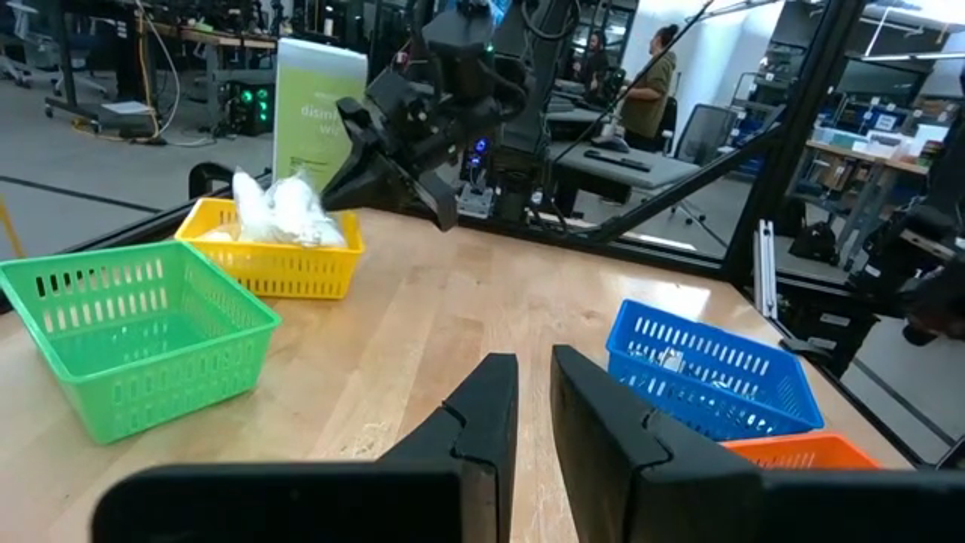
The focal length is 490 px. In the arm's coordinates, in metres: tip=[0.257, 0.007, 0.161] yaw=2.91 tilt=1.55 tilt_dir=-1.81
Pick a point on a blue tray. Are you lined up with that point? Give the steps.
Blue tray: at (739, 376)
Spot straight below the gripper: below the image
Offset right in the image ≈ 0.249 m
Offset up in the image ≈ 0.282 m
Image right, in the arm's axes = (cos(yaw), sin(yaw)) = (cos(2.91), sin(2.91)) = (-0.973, 0.230)
Image up, in the arm's axes = (-sin(yaw), cos(yaw)) = (-0.230, -0.973)
Move = offset right × image right + offset up × image up = 0.249 × (-0.973, 0.230) + 0.282 × (-0.230, -0.973) = (-0.307, -0.217) m
Target = tip + move = (0.257, 0.007) + (-0.307, -0.217) = (-0.050, -0.210) m
Length of the move = √((-0.307)² + (-0.217)²) = 0.376 m
Lined up (within 0.02 m)? 0.376 ≥ 0.02, so no
